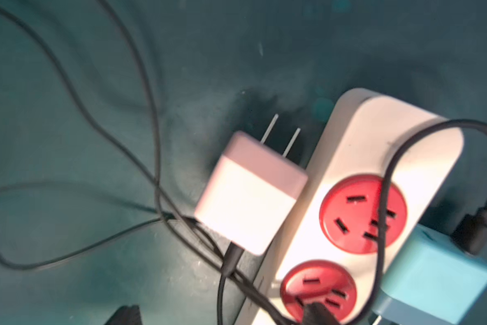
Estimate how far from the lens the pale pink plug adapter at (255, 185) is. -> Roughly 0.123 m.
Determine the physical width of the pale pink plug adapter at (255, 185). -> It's about 0.038 m across.
